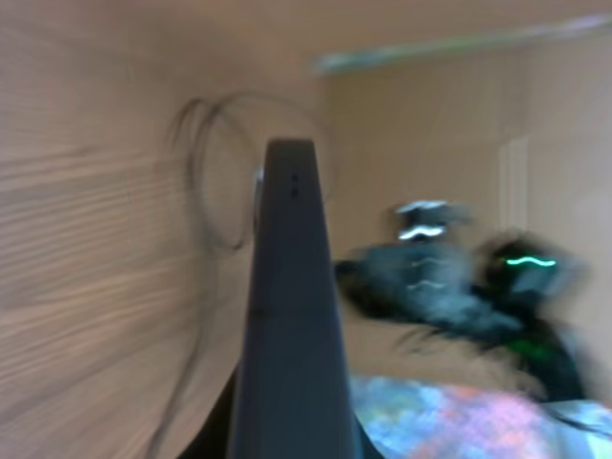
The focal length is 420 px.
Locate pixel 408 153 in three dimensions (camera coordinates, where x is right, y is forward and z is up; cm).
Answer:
(24.8, 101.6, 18.4)

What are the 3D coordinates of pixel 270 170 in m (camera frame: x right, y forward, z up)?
(-0.010, 0.112, 0.016)

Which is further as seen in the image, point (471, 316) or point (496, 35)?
point (496, 35)

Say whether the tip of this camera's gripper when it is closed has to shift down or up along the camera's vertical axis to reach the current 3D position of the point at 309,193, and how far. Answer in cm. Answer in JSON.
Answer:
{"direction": "up", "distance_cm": 4.3}

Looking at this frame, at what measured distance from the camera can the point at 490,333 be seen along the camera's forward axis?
42.7cm

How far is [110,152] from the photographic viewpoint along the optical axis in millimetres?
383

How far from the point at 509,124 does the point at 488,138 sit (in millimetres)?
50

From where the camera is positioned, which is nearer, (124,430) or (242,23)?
(124,430)

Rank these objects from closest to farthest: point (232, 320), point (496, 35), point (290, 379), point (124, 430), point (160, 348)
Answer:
point (290, 379)
point (124, 430)
point (160, 348)
point (232, 320)
point (496, 35)

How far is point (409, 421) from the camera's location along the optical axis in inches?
43.42

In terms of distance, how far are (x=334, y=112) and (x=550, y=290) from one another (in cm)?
75.9

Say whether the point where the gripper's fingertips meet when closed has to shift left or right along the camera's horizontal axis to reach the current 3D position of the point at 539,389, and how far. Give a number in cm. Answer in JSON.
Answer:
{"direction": "right", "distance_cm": 23.8}

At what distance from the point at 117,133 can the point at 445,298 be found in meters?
0.350

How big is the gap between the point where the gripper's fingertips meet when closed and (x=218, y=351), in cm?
49.9

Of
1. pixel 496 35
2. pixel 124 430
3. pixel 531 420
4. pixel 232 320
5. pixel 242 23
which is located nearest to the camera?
pixel 124 430

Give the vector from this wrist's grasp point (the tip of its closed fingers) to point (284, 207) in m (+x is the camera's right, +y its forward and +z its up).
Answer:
(0.000, 0.003, 0.039)

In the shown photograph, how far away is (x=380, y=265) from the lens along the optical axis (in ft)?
1.244

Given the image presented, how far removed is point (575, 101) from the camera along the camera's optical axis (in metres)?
0.897

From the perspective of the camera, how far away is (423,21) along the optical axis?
2.652 feet

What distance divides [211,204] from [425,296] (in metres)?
0.307

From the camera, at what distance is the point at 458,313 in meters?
0.415

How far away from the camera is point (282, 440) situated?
0.186ft

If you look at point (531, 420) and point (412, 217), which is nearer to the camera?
point (412, 217)

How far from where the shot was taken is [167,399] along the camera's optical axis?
1.500 feet

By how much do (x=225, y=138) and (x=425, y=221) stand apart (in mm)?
307

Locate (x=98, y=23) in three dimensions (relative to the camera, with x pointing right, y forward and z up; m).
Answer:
(-0.191, 0.372, 0.190)

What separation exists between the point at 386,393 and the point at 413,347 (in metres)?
0.152
